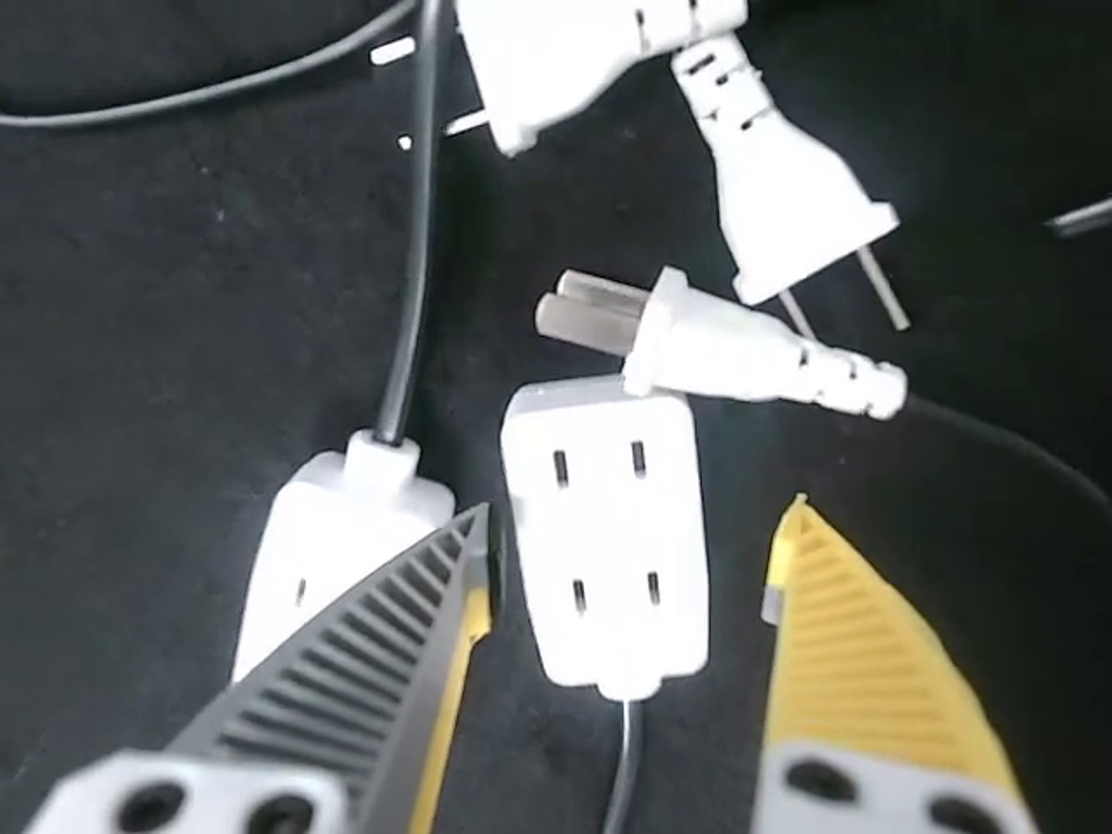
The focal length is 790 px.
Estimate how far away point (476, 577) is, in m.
0.112
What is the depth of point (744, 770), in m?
0.159
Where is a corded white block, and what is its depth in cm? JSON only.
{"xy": [329, 541], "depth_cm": 12.9}
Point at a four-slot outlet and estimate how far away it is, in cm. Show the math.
Position in the image: (610, 555)
Edges: (591, 377), (626, 700)
Size in pixels = sqrt((626 - 591)^2 + (700 - 377)^2) = 325 px
True size ≈ 5.5 cm
Distance = focal length * true size / size in pixels = 790 * 5.5 / 325 = 13.4 cm
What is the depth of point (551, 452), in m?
0.118
